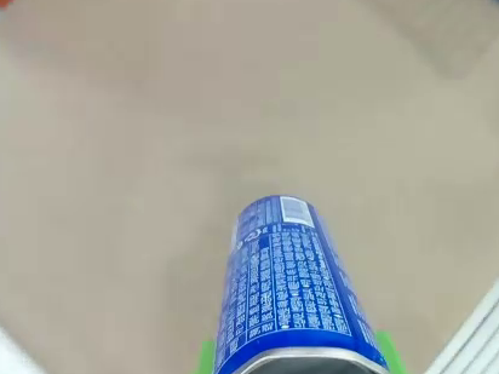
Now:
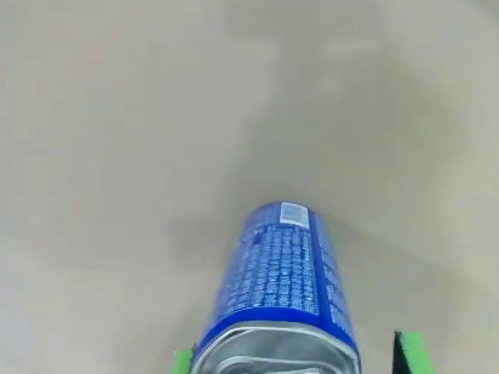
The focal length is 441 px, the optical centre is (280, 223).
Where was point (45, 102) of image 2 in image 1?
[182, 58]
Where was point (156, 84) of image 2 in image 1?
[254, 67]
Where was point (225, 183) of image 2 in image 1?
[281, 129]
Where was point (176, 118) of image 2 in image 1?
[261, 87]
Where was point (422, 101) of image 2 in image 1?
[392, 108]
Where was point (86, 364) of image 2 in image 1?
[146, 240]
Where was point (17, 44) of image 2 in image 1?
[172, 21]
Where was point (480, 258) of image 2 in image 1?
[418, 204]
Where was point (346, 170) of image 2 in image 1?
[348, 135]
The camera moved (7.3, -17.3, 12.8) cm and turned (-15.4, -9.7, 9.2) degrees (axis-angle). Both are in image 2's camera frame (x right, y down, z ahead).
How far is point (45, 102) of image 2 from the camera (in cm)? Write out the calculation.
In image 1: (182, 58)
Lens distortion: too large to triangulate
Depth ≈ 22.0 cm
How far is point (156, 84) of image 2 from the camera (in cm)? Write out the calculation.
In image 1: (254, 67)
Lens distortion: too large to triangulate
Depth ≈ 21.8 cm
